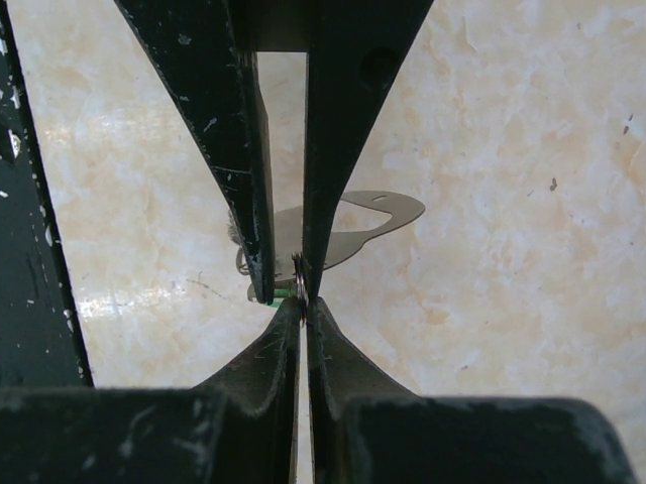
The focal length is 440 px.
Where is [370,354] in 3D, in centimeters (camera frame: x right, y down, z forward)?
(4.0, 9.4, 36.3)

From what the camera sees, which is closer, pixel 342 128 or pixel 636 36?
pixel 342 128

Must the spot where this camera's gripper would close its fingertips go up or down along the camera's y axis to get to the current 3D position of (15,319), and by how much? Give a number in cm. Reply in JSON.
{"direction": "down", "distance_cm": 3.4}

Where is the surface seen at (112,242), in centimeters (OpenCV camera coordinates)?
(-15.2, 0.0, 31.2)

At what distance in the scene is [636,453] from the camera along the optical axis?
43.4 cm

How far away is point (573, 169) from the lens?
14.05 inches

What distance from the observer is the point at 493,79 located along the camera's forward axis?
33.0 centimetres

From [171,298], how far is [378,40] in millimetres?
289

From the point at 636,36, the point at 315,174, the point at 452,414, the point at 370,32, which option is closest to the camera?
the point at 452,414

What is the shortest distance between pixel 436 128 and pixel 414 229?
7.9 cm

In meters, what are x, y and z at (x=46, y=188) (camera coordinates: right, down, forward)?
(-0.191, -0.037, 0.297)

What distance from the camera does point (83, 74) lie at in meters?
0.286

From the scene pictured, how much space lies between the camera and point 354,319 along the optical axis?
0.355m

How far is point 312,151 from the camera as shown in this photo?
9.9cm

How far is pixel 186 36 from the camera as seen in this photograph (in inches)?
3.03

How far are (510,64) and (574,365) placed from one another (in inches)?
10.74

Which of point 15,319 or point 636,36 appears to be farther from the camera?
point 636,36

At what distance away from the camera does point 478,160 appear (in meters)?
0.342

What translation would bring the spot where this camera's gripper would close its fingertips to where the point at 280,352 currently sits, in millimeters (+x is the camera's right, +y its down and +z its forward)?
(-3, 2, -56)

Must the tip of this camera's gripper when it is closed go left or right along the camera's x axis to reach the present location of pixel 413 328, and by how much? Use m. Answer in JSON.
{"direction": "right", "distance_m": 0.081}

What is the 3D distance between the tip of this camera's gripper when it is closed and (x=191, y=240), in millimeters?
196

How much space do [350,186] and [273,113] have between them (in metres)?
0.078

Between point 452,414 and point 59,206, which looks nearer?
point 452,414

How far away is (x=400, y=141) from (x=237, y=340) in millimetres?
198

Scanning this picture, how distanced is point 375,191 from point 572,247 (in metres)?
0.182

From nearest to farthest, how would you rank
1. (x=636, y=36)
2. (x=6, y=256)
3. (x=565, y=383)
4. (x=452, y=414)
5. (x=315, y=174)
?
1. (x=452, y=414)
2. (x=315, y=174)
3. (x=6, y=256)
4. (x=636, y=36)
5. (x=565, y=383)

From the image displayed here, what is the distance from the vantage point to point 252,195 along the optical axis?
4.19 inches
